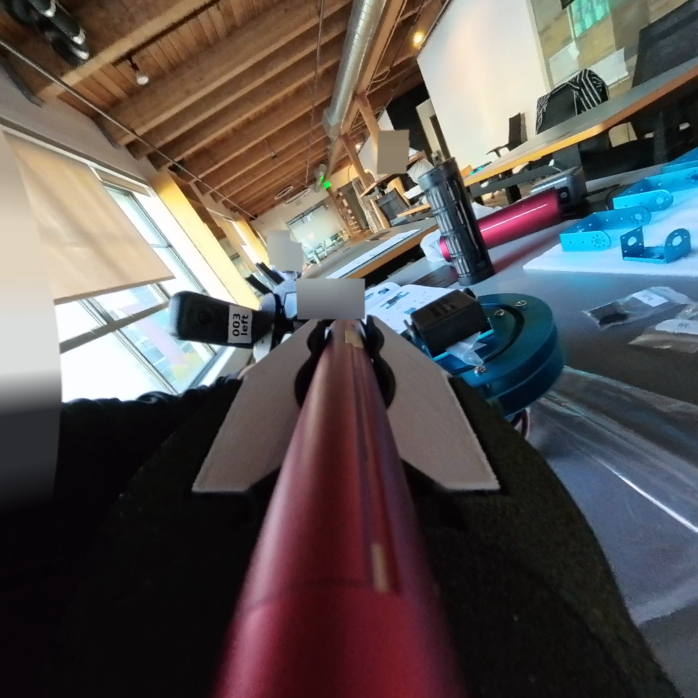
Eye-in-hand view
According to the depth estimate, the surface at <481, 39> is 447.2 centimeters from the camera.
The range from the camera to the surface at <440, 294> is 50.0 centimeters.
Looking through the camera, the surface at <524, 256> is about 45.5 centimeters away.
